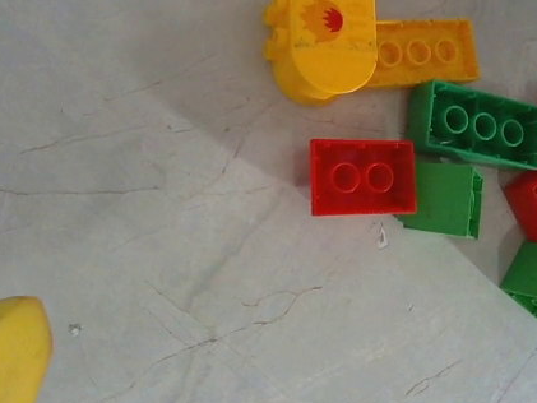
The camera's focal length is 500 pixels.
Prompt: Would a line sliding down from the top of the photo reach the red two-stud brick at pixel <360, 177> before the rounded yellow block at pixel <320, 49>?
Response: no

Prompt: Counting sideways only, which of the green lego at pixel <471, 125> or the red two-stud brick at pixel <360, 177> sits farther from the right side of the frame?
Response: the red two-stud brick

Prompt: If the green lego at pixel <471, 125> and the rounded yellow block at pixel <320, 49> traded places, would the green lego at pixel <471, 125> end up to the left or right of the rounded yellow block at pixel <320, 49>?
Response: left

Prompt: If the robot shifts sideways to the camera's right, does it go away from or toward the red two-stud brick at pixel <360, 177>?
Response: toward

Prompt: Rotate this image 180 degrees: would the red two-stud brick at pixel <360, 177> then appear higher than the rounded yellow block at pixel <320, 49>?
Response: yes

